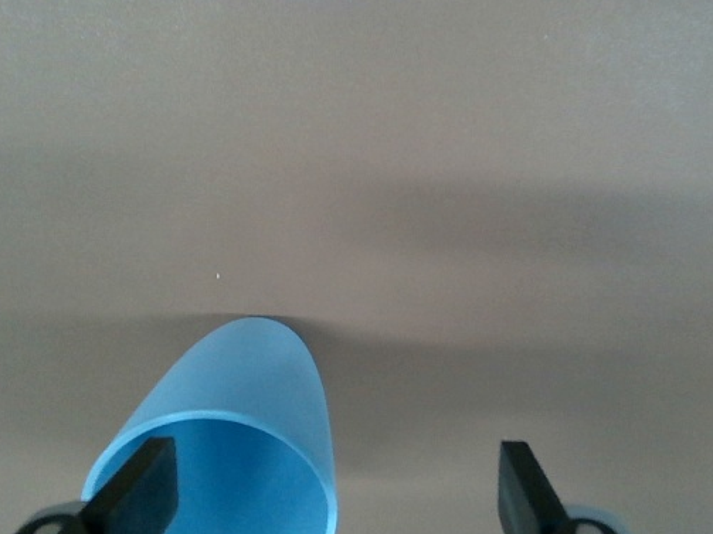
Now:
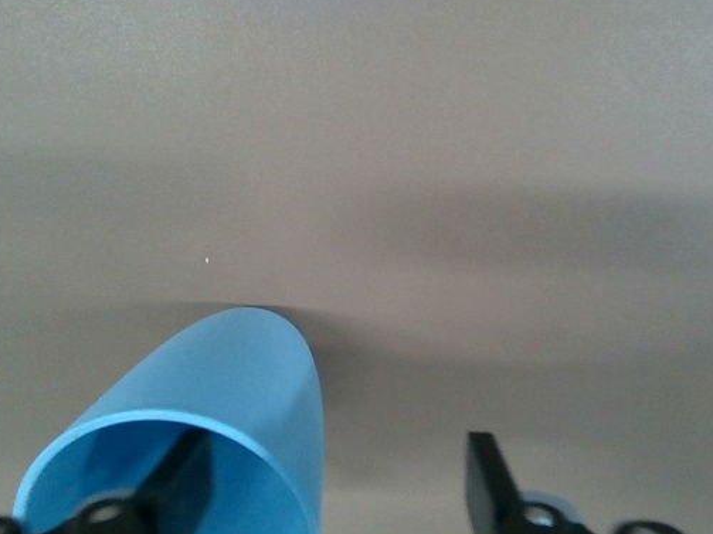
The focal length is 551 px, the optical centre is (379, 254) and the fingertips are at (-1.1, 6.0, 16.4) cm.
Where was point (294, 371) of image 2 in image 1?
[306, 375]
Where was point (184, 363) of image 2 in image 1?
[209, 369]
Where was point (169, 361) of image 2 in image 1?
[196, 368]
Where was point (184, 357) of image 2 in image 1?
[208, 364]
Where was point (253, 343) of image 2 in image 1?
[264, 349]
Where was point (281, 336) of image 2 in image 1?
[288, 343]
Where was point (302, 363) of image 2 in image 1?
[311, 367]
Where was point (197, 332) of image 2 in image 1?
[213, 341]
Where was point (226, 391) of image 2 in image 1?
[250, 391]
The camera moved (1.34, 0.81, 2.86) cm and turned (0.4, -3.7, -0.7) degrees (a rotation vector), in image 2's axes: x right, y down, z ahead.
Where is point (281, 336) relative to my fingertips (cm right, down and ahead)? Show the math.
In image 1: (288, 343)
Lens distortion: small
With the camera's turn undone = (288, 343) rotated by (-0.4, 3.7, 0.7) degrees = (323, 345)
Disparity in x = 323 − 281 = 42 px
Pixels from centre = 323 − 379 = -56 px
Depth = (focal length × move right − pixels from centre × move ahead) ÷ disparity = (551 × 1.34 − (-56) × 2.86) ÷ 42 = (738.34 − (-160.16)) ÷ 42 = 898.5 ÷ 42 = 21.4 cm
Right of the camera = (x − centre x) × depth ÷ focal length = (281 − 379) × 21.4 ÷ 551 = -3.8 cm
Down from the camera = (y − centre y) × depth ÷ focal length = (336 − 254) × 21.4 ÷ 551 = 3.2 cm
From the fingertips = (right, down, depth) − fingertips = (-3.8, 3.2, 21.4) − (-1.1, 6.0, 16.4) = (-2.7, -2.8, 5.0) cm
If I closed now, would that point be between the fingertips? no
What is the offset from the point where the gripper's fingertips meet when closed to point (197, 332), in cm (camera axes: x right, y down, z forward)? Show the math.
In image 1: (213, 341)
Lens distortion: small
With the camera's turn undone = (213, 341) rotated by (-0.4, 3.7, 0.7) degrees = (250, 342)
Disparity in x = 250 − 197 = 53 px
Pixels from centre = 250 − 379 = -129 px
Depth = (focal length × move right − pixels from centre × move ahead) ÷ disparity = (551 × 1.34 − (-129) × 2.86) ÷ 53 = (738.34 − (-368.94)) ÷ 53 = 1107.28 ÷ 53 = 20.9 cm
Right of the camera = (x − centre x) × depth ÷ focal length = (197 − 379) × 20.9 ÷ 551 = -6.9 cm
Down from the camera = (y − centre y) × depth ÷ focal length = (332 − 254) × 20.9 ÷ 551 = 3.0 cm
From the fingertips = (right, down, depth) − fingertips = (-6.9, 3.0, 20.9) − (-1.1, 6.0, 16.4) = (-5.8, -3.0, 4.5) cm
If I closed now, would that point be between the fingertips? no
